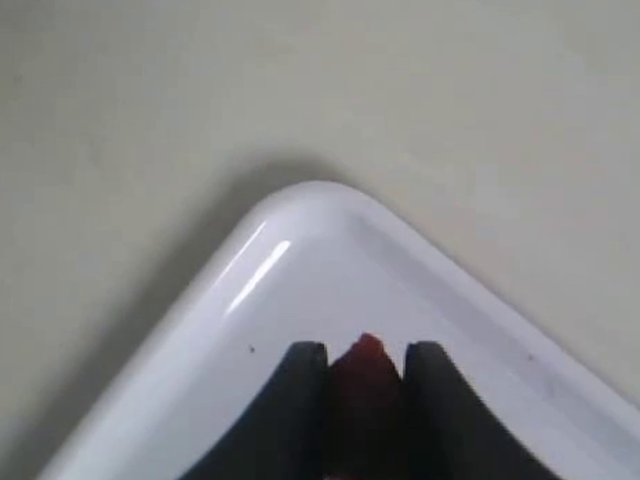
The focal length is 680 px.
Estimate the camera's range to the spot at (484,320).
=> 21.4 cm.
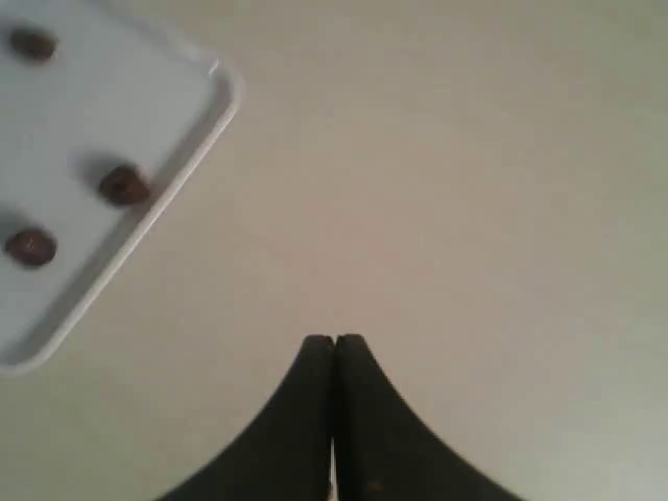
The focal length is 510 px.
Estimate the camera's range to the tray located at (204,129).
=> 35.3 cm.
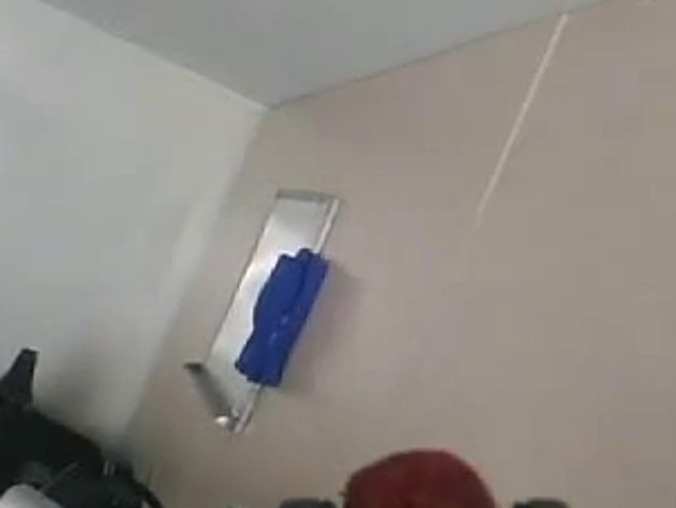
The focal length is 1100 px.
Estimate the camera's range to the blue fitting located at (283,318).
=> 123.9 cm.
